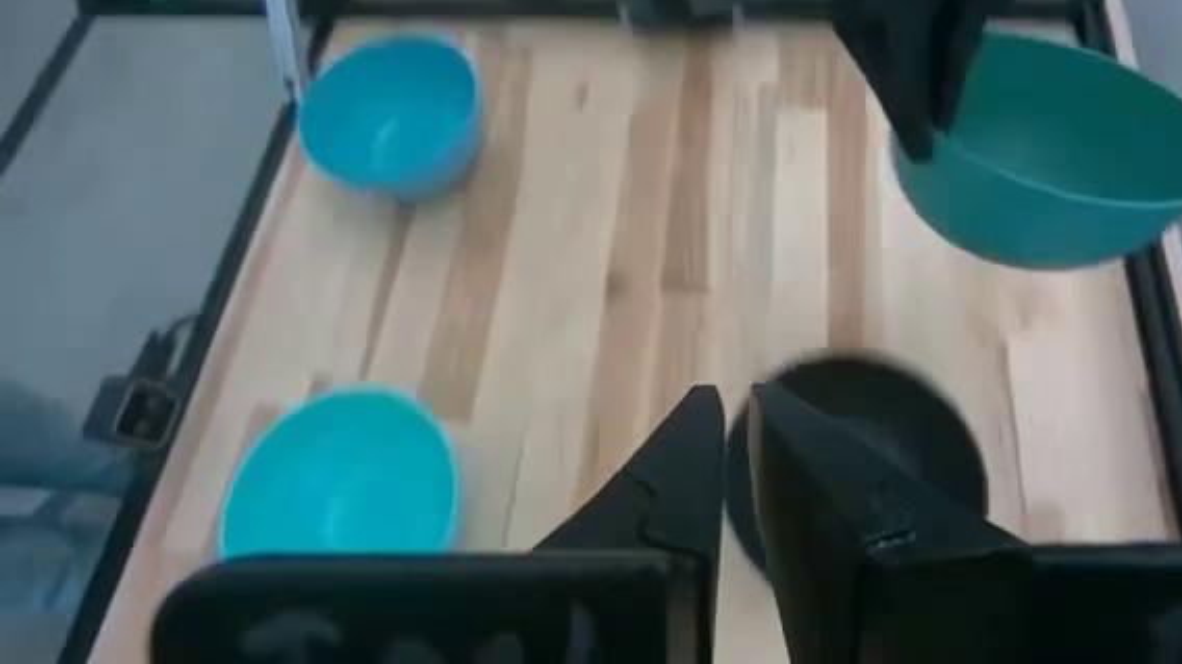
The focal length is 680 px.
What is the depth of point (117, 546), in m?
0.484
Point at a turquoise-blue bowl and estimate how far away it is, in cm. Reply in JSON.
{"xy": [390, 109], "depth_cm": 59.7}
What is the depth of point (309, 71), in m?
0.656
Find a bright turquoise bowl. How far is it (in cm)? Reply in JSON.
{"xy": [344, 486], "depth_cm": 47.1}
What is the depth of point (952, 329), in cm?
51.0
